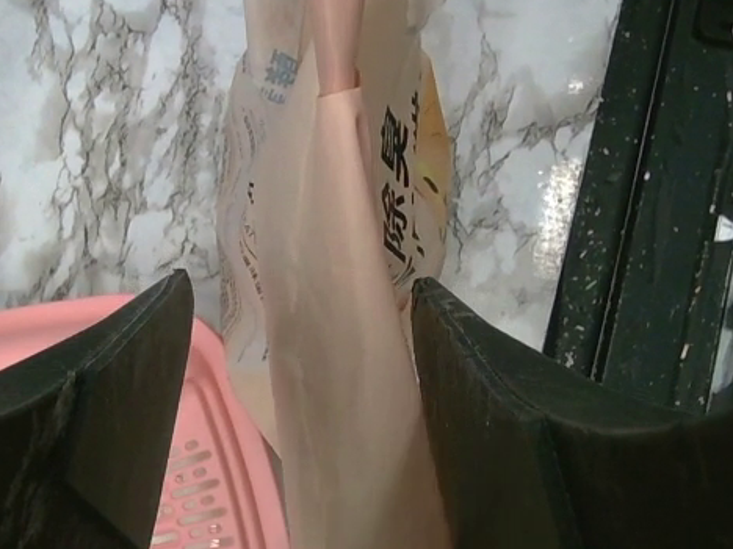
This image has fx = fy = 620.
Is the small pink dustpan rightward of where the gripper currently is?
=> No.
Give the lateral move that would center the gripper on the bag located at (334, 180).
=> Right by 0.8cm.
